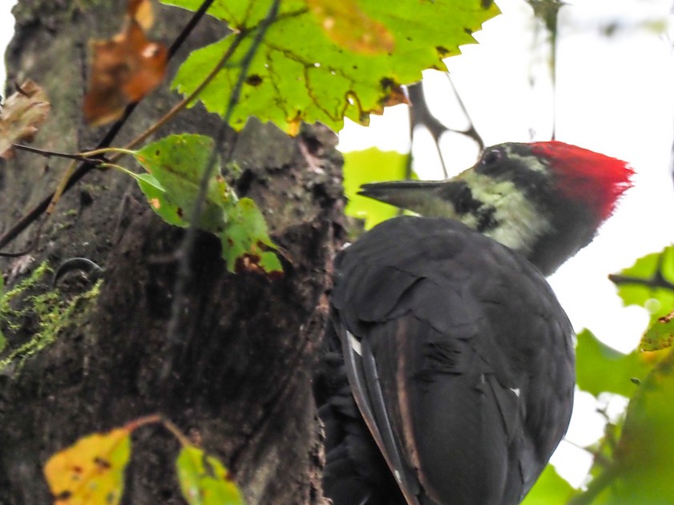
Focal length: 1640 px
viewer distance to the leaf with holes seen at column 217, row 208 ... 55.2 centimetres
